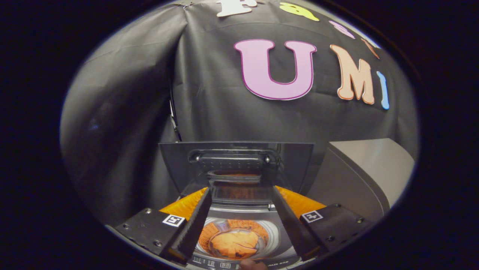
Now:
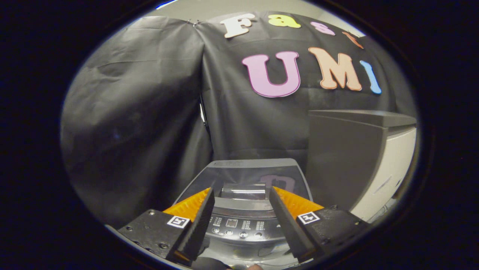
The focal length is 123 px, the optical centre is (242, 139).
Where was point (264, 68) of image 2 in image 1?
[266, 58]
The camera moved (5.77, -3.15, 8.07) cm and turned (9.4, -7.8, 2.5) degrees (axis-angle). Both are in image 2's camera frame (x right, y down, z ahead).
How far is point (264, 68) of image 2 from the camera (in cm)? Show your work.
Match in image 1: (266, 58)
Lens distortion: too large to triangulate
Depth ≈ 39.3 cm
